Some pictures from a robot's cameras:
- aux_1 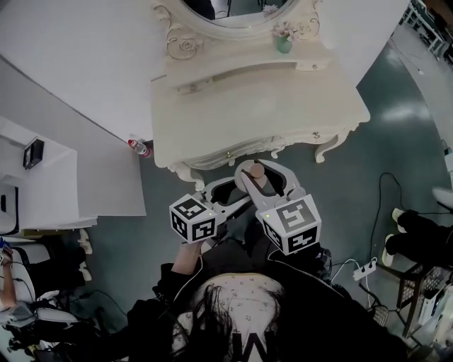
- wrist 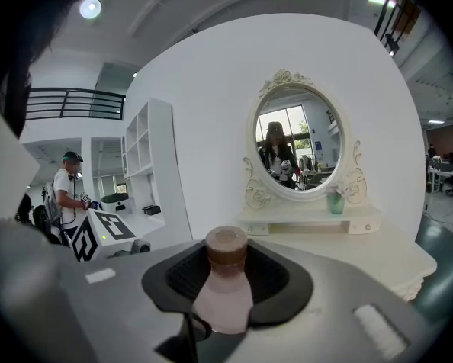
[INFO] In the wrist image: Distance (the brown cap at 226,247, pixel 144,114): 144.6 centimetres.
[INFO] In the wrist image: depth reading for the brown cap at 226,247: 8.5 centimetres.
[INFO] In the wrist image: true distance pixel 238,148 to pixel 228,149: 7.2 centimetres.
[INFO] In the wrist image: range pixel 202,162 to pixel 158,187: 41.2 centimetres.
